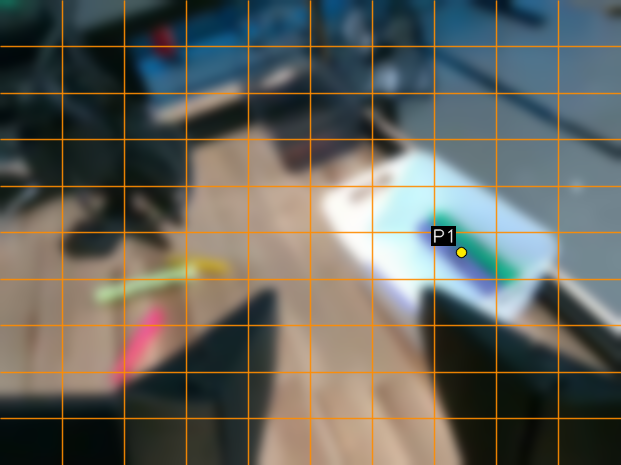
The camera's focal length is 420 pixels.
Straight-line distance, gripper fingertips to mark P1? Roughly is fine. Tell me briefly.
About 35 centimetres from mark P1.
